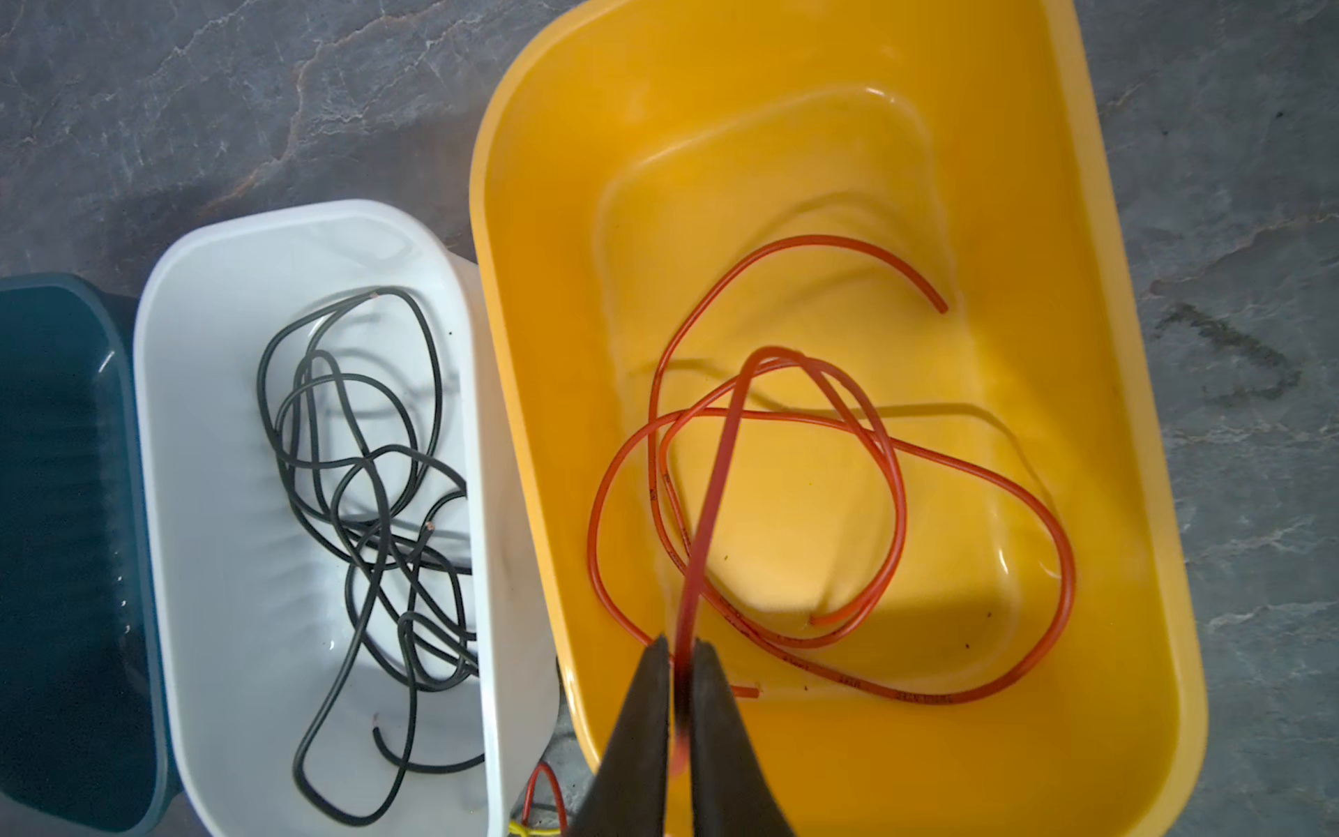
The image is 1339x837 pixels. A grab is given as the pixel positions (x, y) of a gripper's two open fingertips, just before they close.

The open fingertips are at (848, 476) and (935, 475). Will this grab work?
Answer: Yes

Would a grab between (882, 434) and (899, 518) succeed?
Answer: No

